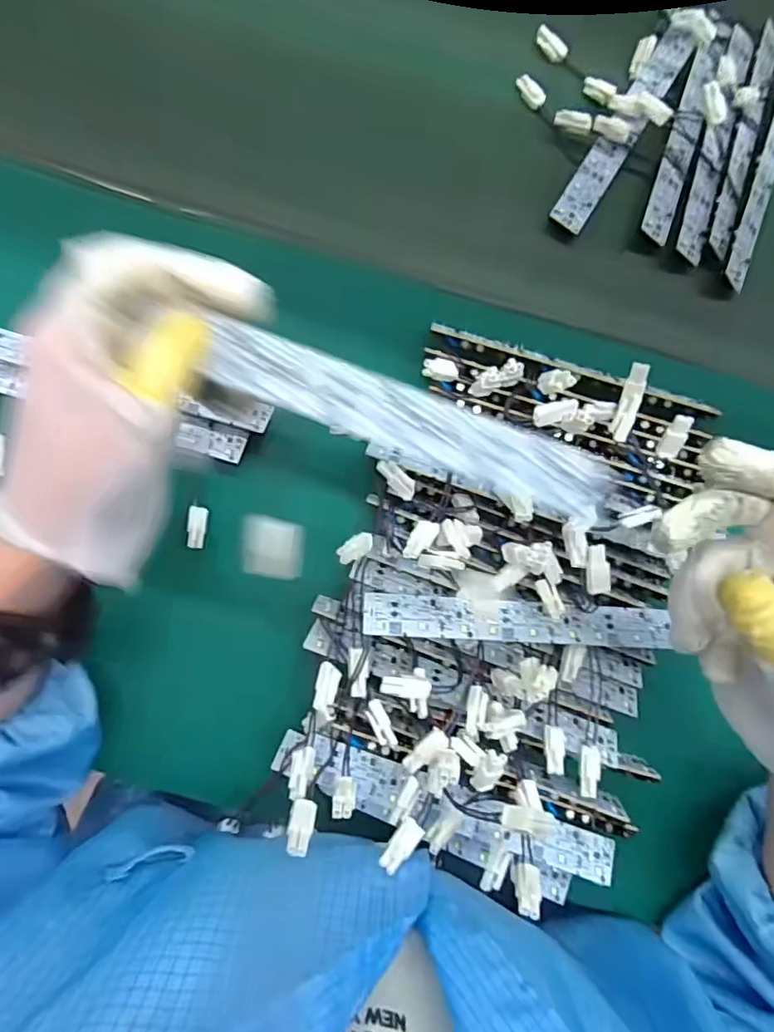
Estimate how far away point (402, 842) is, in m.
0.249
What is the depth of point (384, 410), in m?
0.210
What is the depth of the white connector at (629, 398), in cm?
29.5
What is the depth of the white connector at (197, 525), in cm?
33.7
